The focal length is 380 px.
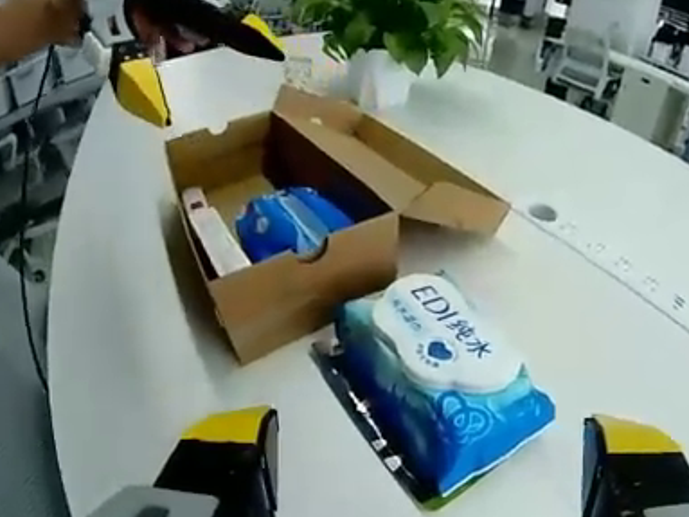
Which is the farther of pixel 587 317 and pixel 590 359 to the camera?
pixel 587 317

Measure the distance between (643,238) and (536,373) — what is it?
0.299 metres

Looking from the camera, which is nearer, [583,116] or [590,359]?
[590,359]

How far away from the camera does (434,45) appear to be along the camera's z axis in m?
0.622

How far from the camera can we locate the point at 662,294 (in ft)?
1.039

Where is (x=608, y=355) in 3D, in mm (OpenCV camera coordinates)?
(230, 92, 271)

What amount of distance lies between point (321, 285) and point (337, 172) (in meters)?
0.126

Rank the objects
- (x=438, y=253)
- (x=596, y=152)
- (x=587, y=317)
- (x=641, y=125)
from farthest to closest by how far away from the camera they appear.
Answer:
(x=641, y=125) → (x=596, y=152) → (x=438, y=253) → (x=587, y=317)

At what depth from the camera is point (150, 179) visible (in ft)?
1.773

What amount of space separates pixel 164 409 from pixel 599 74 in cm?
337.0

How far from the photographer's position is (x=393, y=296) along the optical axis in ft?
0.851

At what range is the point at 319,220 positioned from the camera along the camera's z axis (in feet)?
1.096

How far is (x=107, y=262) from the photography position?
394mm

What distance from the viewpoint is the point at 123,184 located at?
53.4 cm

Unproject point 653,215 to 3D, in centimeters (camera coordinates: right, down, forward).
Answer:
(46.9, -6.3, 43.9)

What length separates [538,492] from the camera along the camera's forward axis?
0.643 feet

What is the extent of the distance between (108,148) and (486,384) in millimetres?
794

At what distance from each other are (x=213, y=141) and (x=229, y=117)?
0.306 m

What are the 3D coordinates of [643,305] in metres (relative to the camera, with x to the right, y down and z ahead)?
(0.312, 0.056, 0.310)

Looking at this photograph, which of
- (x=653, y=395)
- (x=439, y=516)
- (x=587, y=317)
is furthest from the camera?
(x=587, y=317)

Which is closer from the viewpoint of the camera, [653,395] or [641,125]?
[653,395]

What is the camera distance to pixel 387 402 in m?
0.233

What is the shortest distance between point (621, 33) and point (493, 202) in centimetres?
529.1
